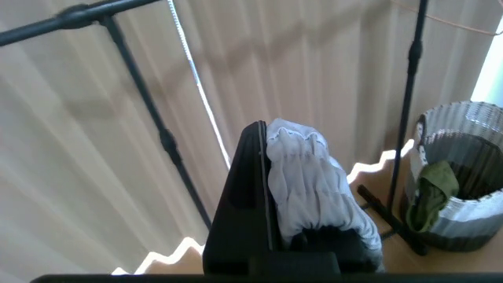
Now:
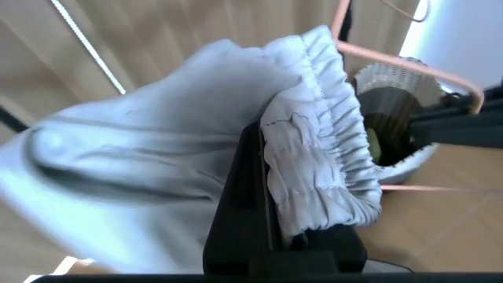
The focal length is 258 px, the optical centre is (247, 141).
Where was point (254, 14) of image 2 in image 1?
[325, 55]
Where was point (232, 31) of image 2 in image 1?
[305, 67]
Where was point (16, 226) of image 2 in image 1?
[90, 227]
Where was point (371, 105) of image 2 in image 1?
[438, 154]
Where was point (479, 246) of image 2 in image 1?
out of view
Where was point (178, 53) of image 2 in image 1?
[258, 83]
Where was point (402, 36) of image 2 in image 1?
[468, 90]
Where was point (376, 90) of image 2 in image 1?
[445, 138]
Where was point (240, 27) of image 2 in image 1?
[311, 65]
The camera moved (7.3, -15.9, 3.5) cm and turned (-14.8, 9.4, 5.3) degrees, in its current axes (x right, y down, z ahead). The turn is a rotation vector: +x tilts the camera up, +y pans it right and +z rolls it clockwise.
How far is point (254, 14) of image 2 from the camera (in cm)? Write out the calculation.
In image 1: (325, 55)
Lens distortion: small
Without the rotation = (325, 55) rotated by (14.8, -9.4, -5.3) degrees = (275, -29)
Parallax in y = -29 - 14 = -43 px
Pixels from centre = -29 - 141 = -170 px
Depth = (focal length × move down - pixels from centre × move ahead) / parallax = (258 × (-15.9) - (-170) × 3.5) / (-43) = (-4102.2 - (-595)) / (-43) = -3507.2 / (-43) = 81.6 cm
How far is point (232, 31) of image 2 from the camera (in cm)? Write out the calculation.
In image 1: (305, 67)
Lens distortion: small
Without the rotation = (305, 67) rotated by (14.8, -9.4, -5.3) degrees = (255, -14)
Parallax in y = -14 - 31 = -45 px
Pixels from centre = -14 - 141 = -155 px
Depth = (focal length × move down - pixels from centre × move ahead) / parallax = (258 × (-15.9) - (-155) × 3.5) / (-45) = (-4102.2 - (-542.5)) / (-45) = -3559.7 / (-45) = 79.1 cm
